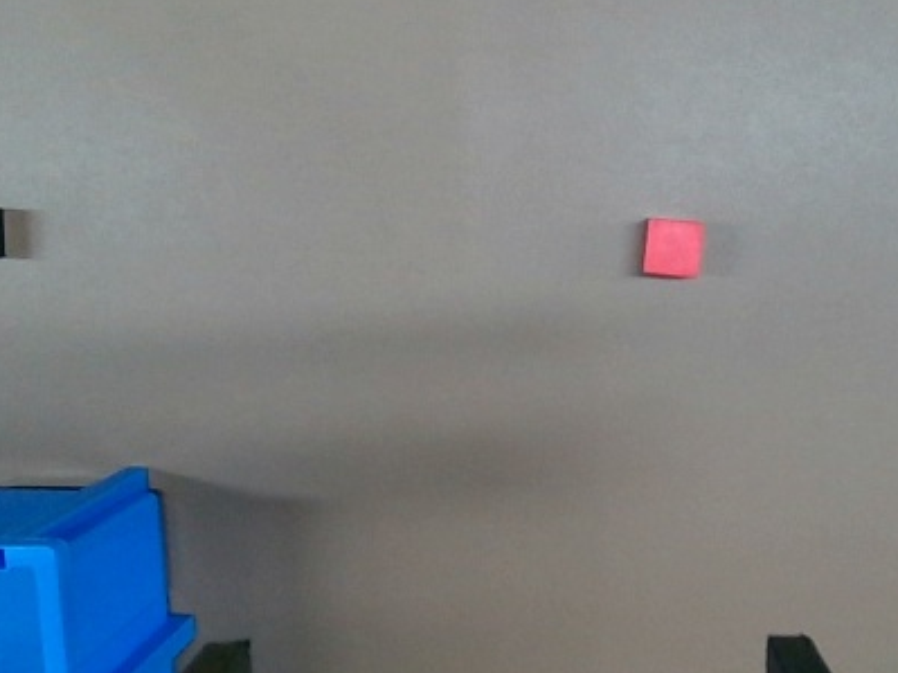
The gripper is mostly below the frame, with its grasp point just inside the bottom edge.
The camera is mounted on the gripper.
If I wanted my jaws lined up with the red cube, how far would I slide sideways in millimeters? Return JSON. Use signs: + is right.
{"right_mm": 84}
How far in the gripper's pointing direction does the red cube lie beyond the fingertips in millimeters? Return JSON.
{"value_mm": 408}
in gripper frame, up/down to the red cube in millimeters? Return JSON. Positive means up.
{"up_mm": 72}
